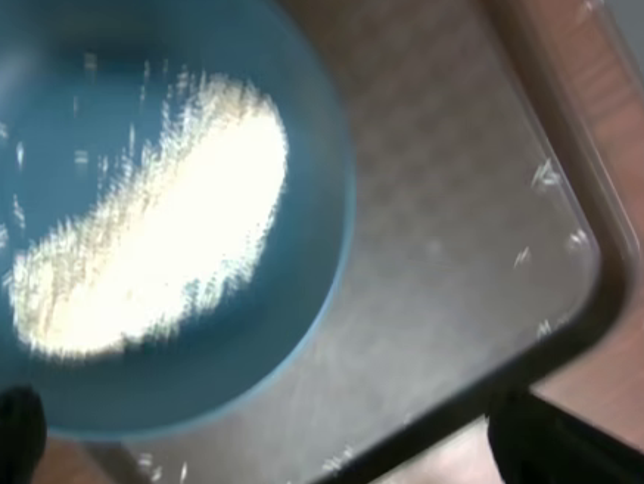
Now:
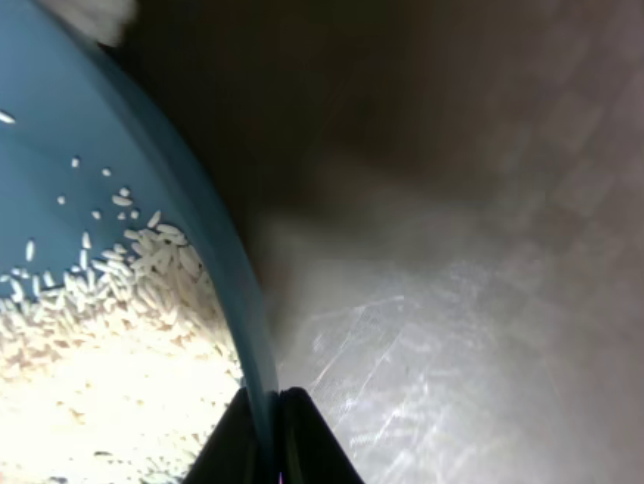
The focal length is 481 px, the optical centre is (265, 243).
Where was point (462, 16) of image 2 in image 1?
out of view
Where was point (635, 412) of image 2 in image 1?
[490, 126]
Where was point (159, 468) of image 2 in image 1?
[255, 255]
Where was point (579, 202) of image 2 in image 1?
[424, 23]
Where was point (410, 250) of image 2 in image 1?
[351, 76]
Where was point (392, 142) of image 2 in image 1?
[323, 20]
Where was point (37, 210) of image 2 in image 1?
[130, 122]
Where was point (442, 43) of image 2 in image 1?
out of view
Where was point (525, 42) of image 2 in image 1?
out of view
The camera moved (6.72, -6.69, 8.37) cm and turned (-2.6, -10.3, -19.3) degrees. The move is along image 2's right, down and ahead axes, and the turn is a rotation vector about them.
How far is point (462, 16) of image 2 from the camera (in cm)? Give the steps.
In image 1: out of view, so can't triangulate
Estimated depth ≈ 11.6 cm
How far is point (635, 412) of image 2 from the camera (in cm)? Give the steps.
In image 1: (490, 126)
Lens distortion: small
Corrected for the turn = (490, 126) rotated by (2.6, 10.3, 19.3) degrees = (643, 195)
Parallax in y = 195 − 412 = -217 px
Pixels from centre = 195 − 243 = -48 px
Depth = (focal length × move down − pixels from centre × move ahead) ÷ parallax = (481 × (-6.69) − (-48) × 8.37) ÷ (-217) = (-3217.89 − (-401.76)) ÷ (-217) = -2816.13 ÷ (-217) = 13.0 cm
